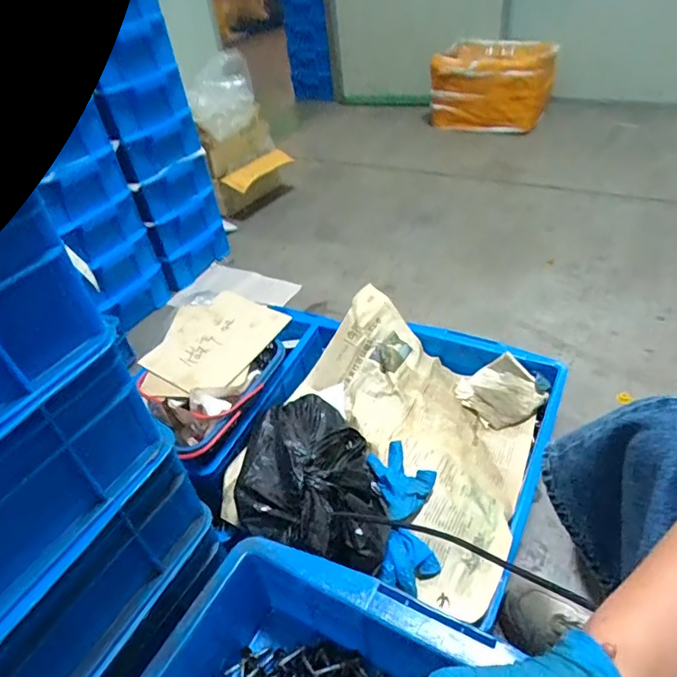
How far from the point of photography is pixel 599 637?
0.241 m

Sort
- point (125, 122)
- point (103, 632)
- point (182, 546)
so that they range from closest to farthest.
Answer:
point (103, 632) → point (182, 546) → point (125, 122)

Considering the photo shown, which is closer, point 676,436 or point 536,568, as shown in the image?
point 676,436

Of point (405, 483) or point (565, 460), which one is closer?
point (565, 460)

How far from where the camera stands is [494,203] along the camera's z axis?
1.494m

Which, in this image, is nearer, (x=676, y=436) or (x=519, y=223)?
(x=676, y=436)

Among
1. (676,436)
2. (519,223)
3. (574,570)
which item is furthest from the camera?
(519,223)

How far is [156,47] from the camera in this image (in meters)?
1.083

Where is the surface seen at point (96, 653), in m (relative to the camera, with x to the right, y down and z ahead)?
(-0.188, 0.245, 0.391)

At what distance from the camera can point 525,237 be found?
143.7 cm

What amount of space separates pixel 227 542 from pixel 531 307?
0.822 metres

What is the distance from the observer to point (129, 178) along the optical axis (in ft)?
3.761

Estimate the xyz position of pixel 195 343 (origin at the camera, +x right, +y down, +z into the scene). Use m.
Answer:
(-0.231, 0.008, 0.812)

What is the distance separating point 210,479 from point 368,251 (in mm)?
844

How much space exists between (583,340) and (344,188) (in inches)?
33.74

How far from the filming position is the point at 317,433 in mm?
667

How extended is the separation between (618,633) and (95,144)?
116.1cm

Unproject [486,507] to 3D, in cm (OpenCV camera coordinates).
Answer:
(20.1, 23.0, 68.4)

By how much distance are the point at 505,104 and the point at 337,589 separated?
5.585 feet

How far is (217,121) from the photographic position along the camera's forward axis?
1508mm

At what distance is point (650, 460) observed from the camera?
0.357m

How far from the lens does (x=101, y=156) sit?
106.2cm

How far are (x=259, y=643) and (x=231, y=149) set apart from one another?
4.759 ft
